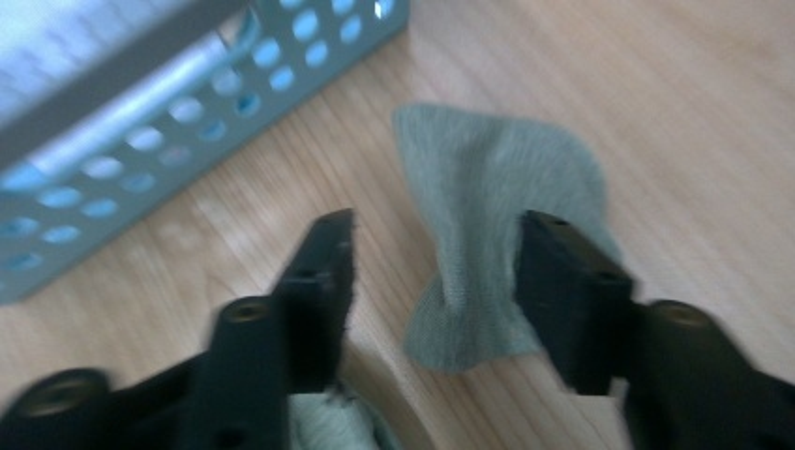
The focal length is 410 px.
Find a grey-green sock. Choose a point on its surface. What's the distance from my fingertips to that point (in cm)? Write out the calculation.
Where the fingertips would meet: pixel (428, 256), depth: about 11.2 cm
Grey-green sock: pixel (492, 165), depth: about 14.3 cm
Forward = object depth - fingertip depth = 14.3 - 11.2 = 3.1 cm
Right of the fingertips: about 2.5 cm
Down from the fingertips: about -2.9 cm
Distance = sqrt(forward^2 + right^2 + down^2) = sqrt(3.1^2 + 2.5^2 + (-2.9)^2) = 4.9 cm
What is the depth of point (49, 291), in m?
0.152
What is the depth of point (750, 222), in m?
0.145
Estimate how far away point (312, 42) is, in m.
0.135
